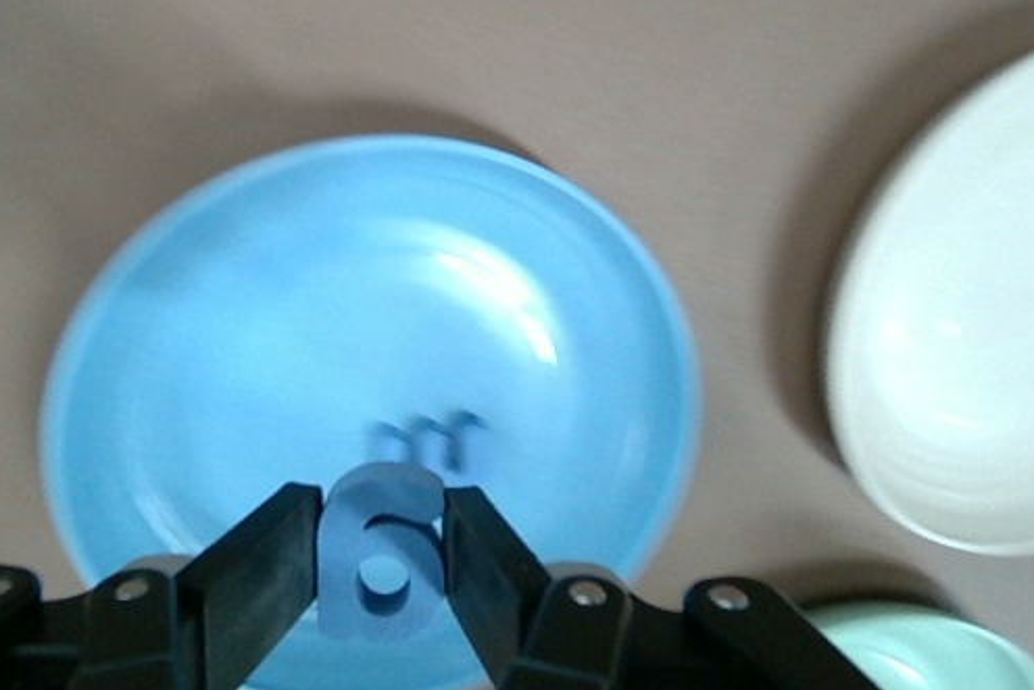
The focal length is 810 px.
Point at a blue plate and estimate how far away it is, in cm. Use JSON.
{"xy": [347, 303], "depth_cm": 25.3}
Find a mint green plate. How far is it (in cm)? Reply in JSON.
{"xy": [949, 672], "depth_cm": 34.1}
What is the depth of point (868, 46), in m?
0.263
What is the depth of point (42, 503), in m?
0.260
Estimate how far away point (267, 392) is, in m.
0.256
